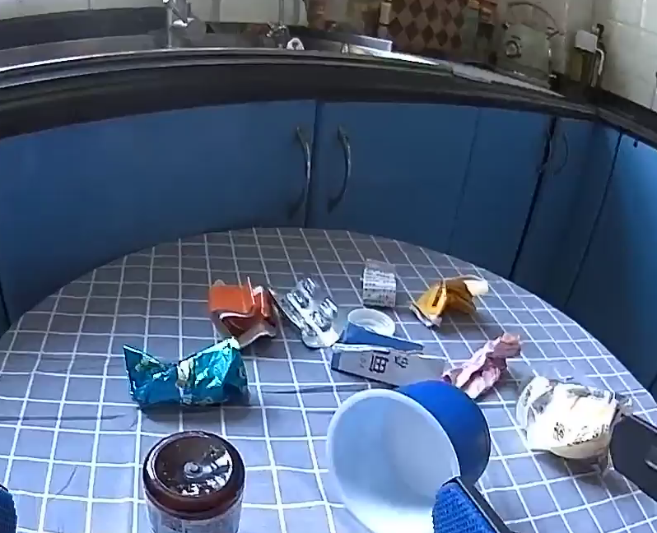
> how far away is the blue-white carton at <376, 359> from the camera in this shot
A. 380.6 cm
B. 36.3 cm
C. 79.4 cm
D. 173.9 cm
B.
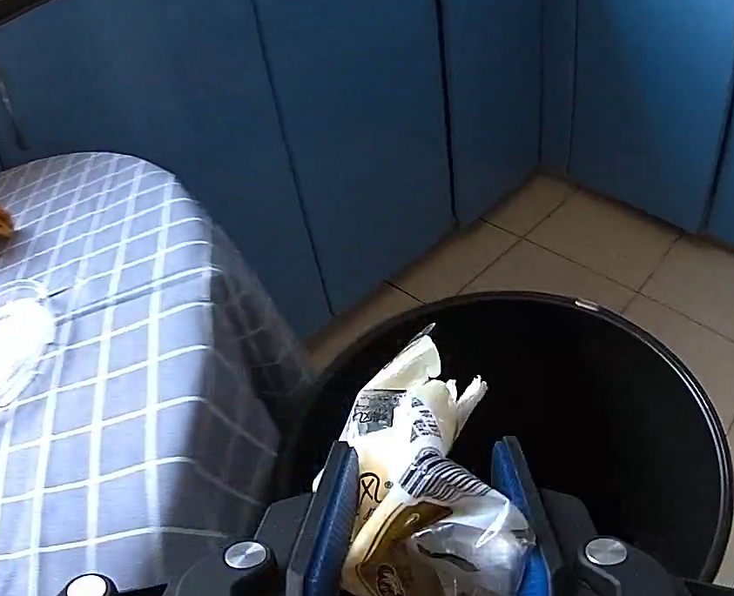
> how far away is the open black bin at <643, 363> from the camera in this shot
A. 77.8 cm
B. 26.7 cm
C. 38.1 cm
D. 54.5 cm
B.
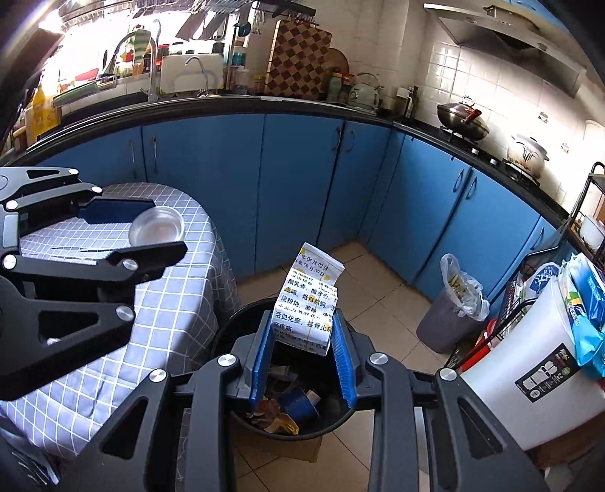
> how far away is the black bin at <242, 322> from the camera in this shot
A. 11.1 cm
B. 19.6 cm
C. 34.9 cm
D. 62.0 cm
C.
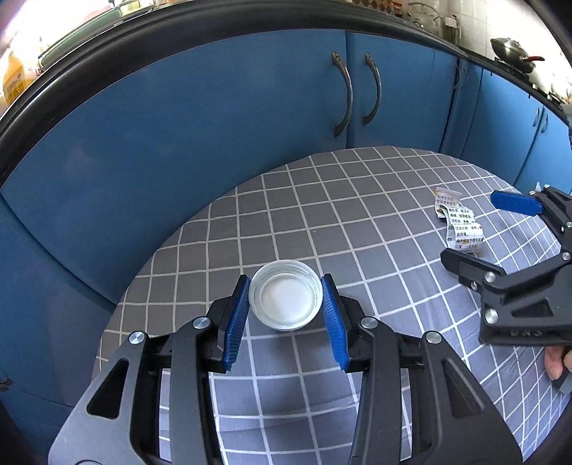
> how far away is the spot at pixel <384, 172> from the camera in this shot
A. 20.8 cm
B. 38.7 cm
A.
